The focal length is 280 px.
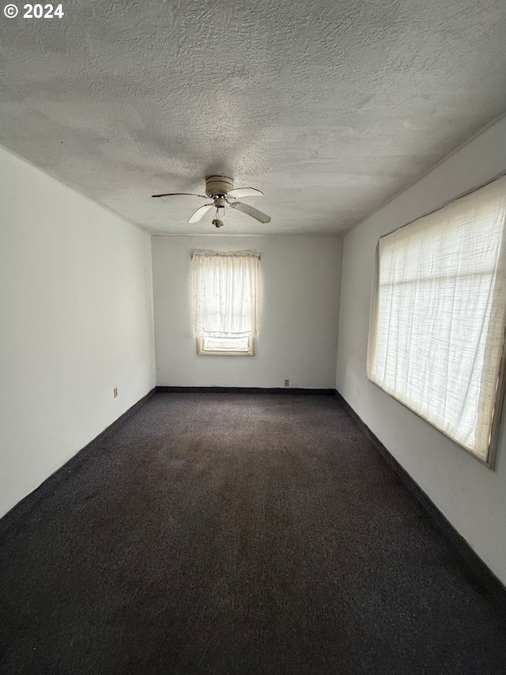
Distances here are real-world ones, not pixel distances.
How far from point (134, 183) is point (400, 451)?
3.14m

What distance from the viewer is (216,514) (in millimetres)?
1919

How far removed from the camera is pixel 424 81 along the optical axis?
3.87 feet

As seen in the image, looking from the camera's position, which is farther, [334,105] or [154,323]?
[154,323]

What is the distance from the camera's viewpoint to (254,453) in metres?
2.70

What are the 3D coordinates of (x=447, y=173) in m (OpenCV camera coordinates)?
(1.26, -1.06, 1.80)

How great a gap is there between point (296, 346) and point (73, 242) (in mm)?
3052

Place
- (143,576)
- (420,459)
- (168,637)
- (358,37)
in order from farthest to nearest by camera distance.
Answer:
(420,459) > (143,576) > (168,637) > (358,37)

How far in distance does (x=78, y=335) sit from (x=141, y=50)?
6.96 feet

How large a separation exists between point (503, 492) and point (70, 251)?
3306 mm

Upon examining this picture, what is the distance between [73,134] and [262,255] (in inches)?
109

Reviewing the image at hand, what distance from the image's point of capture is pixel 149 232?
12.9 ft

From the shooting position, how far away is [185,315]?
424cm

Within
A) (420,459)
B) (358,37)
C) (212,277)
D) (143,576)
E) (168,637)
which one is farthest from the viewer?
(212,277)

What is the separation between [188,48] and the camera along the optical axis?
3.41ft

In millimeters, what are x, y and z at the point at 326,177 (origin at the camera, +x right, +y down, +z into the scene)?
(569, -1229, 2139)

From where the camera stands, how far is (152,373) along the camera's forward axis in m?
4.26

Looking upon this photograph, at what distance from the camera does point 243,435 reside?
3.05 m

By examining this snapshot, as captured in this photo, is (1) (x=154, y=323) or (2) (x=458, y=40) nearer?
(2) (x=458, y=40)

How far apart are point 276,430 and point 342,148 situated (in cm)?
269

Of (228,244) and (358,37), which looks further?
(228,244)

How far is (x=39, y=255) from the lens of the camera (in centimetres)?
203

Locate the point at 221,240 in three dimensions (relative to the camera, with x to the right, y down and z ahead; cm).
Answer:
(-46, -144, 410)
